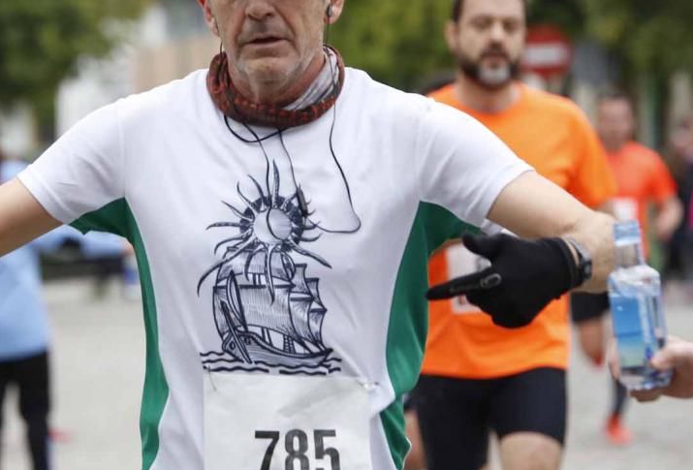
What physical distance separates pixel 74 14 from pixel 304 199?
157ft

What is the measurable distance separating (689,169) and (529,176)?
21625 mm

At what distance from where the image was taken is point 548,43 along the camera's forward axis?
1251 inches

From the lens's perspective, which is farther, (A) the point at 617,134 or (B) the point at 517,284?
(A) the point at 617,134

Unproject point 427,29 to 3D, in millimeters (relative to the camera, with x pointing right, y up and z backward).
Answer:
(2023, 5111, -50902)

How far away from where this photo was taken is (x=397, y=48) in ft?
173

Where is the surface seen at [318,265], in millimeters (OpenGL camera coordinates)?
(-51, -55, -3717)

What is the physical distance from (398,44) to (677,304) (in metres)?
28.6

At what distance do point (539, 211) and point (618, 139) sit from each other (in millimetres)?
9096

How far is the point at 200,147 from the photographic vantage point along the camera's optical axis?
3.82m

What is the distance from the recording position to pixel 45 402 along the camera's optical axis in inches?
397

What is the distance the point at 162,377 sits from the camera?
151 inches

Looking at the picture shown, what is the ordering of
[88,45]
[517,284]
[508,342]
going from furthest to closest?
[88,45] > [508,342] > [517,284]

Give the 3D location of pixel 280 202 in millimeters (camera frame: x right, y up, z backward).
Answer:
(-121, 60, -3738)

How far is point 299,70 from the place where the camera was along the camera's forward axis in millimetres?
3779

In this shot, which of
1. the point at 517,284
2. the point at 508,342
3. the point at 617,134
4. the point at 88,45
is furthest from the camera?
the point at 88,45

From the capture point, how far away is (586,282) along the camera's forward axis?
3521 millimetres

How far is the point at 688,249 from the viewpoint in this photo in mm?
26678

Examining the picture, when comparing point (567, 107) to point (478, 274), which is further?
point (567, 107)

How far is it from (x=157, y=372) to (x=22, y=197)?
1.36ft

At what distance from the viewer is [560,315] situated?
20.8 feet

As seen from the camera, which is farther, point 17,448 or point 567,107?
point 17,448

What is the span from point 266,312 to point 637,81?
158 feet
